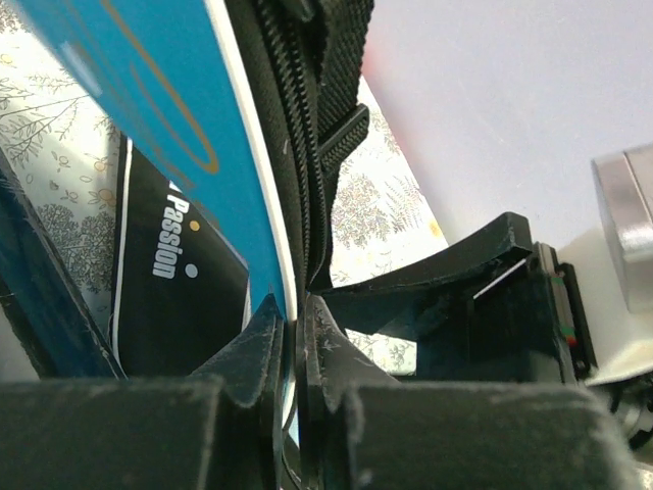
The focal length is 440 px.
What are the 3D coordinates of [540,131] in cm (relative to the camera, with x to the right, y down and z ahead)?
(32.5, -17.3, 68.4)

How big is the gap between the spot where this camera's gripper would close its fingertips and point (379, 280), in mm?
79

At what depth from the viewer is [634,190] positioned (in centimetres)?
13.7

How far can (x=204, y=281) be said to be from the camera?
33.3cm

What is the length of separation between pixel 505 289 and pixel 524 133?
583 millimetres

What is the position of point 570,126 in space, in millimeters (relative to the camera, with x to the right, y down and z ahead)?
(360, -175, 664)

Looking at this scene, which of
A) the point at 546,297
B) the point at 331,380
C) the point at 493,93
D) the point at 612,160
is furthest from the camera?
the point at 493,93

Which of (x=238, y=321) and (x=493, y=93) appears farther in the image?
(x=493, y=93)

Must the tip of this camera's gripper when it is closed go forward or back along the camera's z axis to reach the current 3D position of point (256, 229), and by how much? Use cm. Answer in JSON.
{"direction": "back", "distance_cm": 3.0}

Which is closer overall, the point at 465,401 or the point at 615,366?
the point at 465,401

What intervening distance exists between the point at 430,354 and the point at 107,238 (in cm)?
24.4

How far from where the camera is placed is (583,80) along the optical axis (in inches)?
25.18

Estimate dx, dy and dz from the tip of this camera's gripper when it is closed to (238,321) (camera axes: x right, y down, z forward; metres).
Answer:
(-0.061, 0.040, 0.199)

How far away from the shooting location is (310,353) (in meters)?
0.092

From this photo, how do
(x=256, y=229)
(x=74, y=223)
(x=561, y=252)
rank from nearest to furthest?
1. (x=256, y=229)
2. (x=561, y=252)
3. (x=74, y=223)

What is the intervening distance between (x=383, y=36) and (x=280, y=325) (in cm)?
74.6

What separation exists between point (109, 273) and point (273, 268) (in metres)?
0.240

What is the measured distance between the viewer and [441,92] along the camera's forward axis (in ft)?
2.407

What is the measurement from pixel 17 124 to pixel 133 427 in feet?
1.147

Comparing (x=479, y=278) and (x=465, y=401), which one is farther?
(x=479, y=278)

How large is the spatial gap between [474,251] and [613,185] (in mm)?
65

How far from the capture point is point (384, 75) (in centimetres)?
76.8

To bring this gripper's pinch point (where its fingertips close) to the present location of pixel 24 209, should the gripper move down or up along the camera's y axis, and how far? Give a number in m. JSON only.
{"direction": "up", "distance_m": 0.039}

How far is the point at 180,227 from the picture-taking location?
0.332 m

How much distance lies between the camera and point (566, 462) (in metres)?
0.031

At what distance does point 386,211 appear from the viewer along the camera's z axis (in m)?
0.656

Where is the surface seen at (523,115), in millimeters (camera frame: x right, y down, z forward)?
(302, -198, 689)
